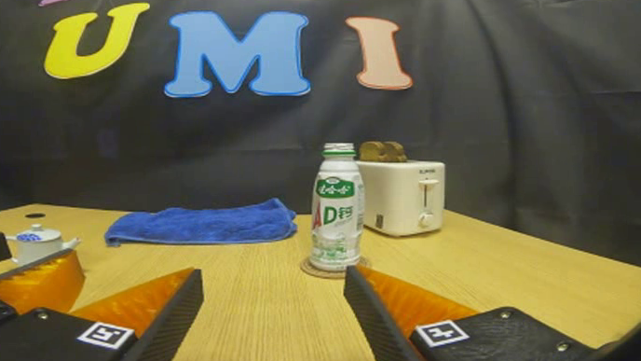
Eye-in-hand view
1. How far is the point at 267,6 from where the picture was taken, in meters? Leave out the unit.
0.591
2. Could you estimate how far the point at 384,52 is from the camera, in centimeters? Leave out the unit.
68.5
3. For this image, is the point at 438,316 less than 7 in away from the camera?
yes
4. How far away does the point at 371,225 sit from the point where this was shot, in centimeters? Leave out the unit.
55.1
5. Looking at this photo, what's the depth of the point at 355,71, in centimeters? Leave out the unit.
67.3
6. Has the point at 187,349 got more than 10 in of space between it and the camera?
no
